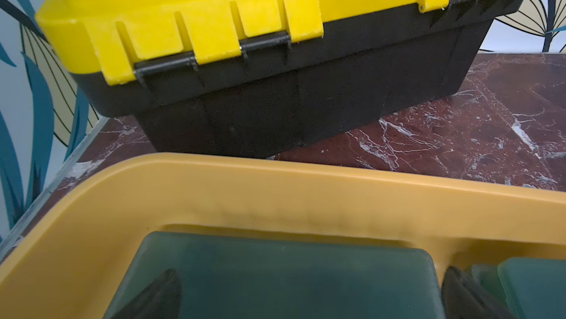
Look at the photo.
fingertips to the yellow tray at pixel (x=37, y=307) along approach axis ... 2 cm
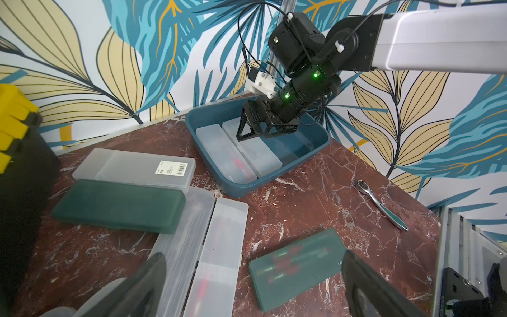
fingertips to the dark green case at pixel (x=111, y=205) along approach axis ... 17 cm
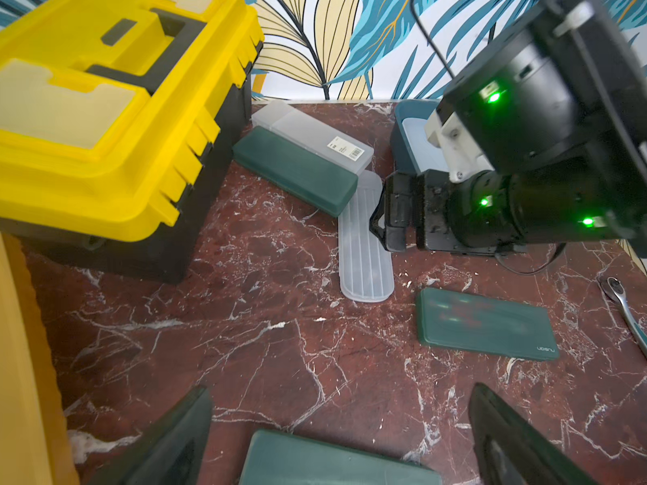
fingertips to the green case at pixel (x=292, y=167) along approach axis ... 36 cm
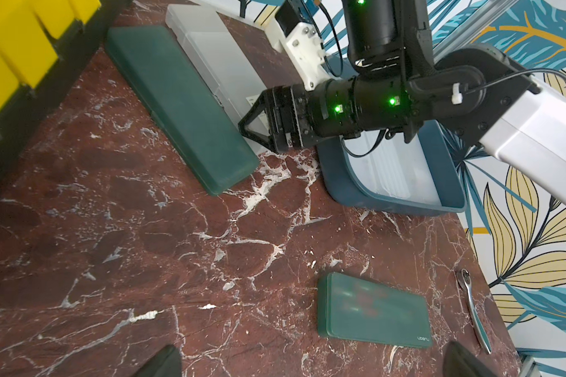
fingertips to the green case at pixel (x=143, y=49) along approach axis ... 28 cm
